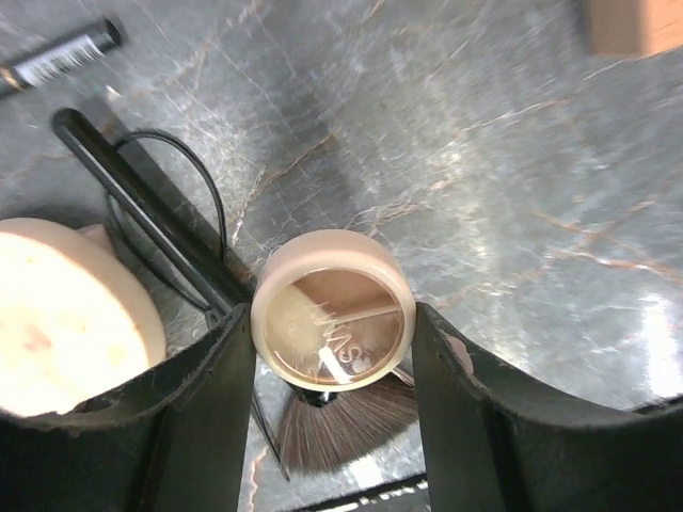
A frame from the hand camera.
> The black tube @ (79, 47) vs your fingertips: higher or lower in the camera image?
higher
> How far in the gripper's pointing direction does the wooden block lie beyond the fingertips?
approx. 2.1 inches
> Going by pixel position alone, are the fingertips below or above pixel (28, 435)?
above
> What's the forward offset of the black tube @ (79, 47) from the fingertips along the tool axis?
approx. 2.4 inches
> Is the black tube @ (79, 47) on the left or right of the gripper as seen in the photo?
left
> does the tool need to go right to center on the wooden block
yes
